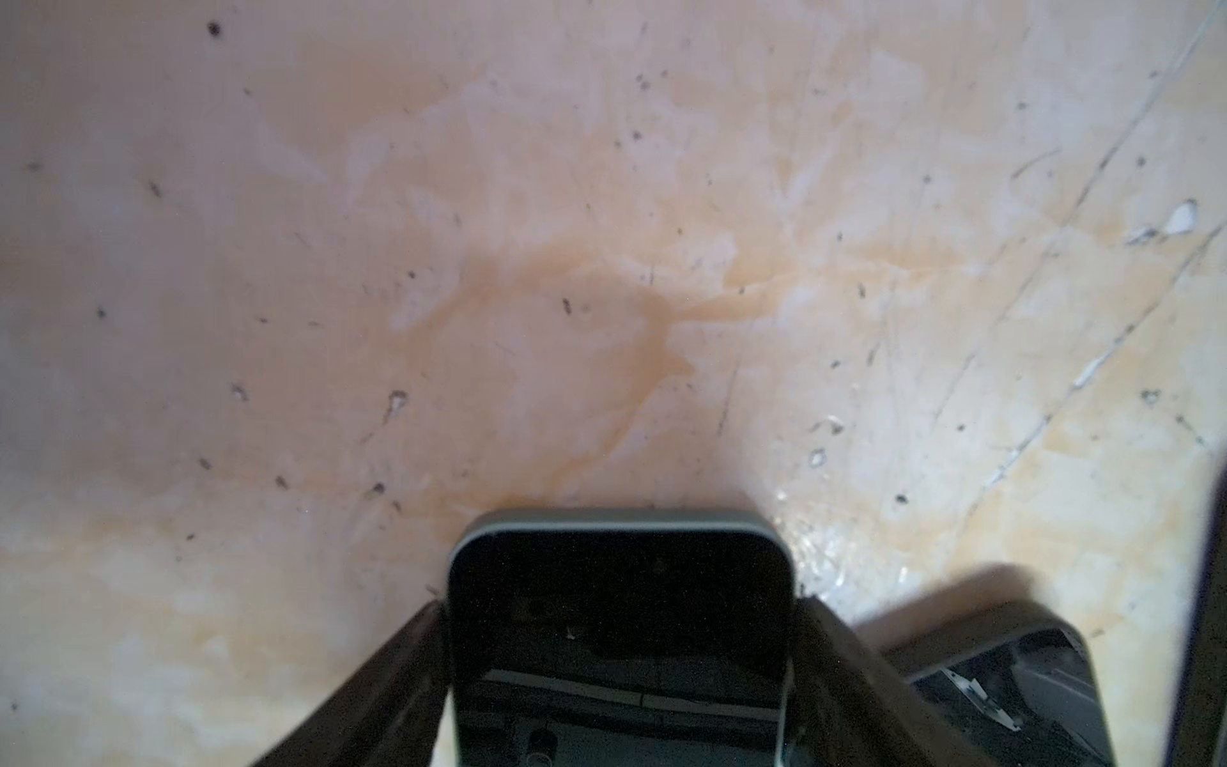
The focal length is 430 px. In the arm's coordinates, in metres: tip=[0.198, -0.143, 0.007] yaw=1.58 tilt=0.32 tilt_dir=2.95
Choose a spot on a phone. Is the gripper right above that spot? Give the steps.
Phone: pixel (620, 616)
Going straight down, the gripper lands at: (618, 629)
Offset right in the image ≈ 0.000 m
Offset up in the image ≈ 0.005 m
Image right, in the arm's axes = (cos(yaw), sin(yaw)) = (cos(1.58), sin(1.58)) = (-0.009, 1.000)
Image up, in the arm's axes = (-sin(yaw), cos(yaw)) = (-1.000, -0.009)
Move = offset right * image right + offset up * image up = 0.000 * (-0.009, 1.000) + 0.005 * (-1.000, -0.009) = (-0.005, 0.000) m
Target = tip + move = (0.198, -0.143) + (-0.005, 0.000) = (0.193, -0.143) m
Length of the move = sqrt((-0.005)^2 + 0.000^2) = 0.005 m
Lined up (within 0.02 m)? 0.005 < 0.02, so yes
